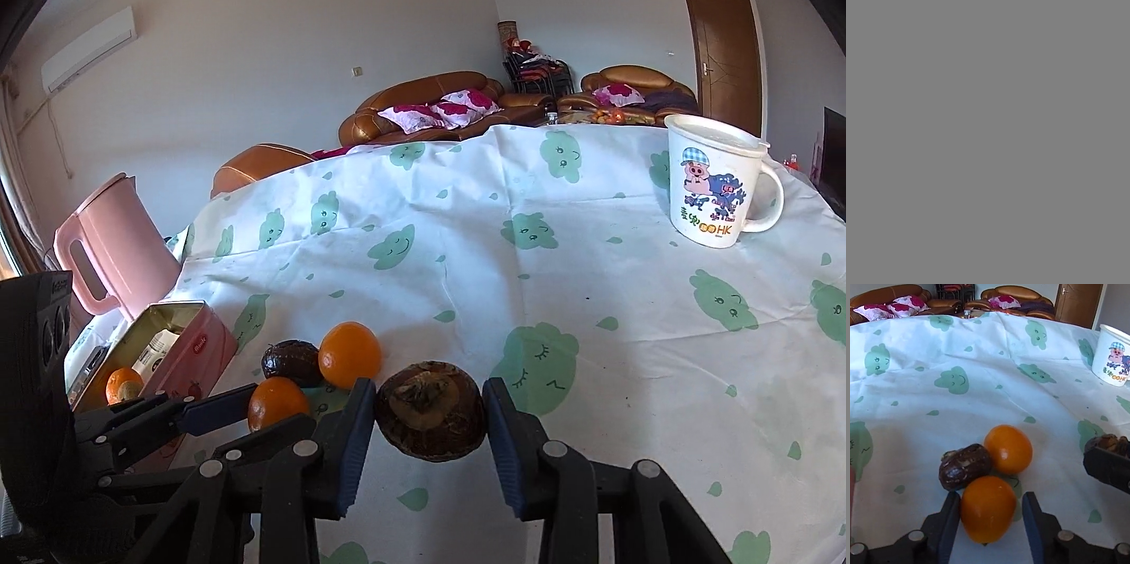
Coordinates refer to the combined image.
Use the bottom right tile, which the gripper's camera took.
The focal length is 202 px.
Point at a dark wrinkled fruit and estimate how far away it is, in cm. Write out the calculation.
Pixel: (965, 466)
Opposite edges: (938, 475), (991, 459)
Span in pixels = sqrt((991 - 938)^2 + (475 - 459)^2) = 55 px
True span ≈ 3.6 cm
Depth = focal length * true span / span in pixels = 202 * 3.6 / 55 = 13.2 cm
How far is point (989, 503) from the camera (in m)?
0.106
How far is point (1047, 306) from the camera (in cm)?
279.6
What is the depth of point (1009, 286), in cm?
288.8
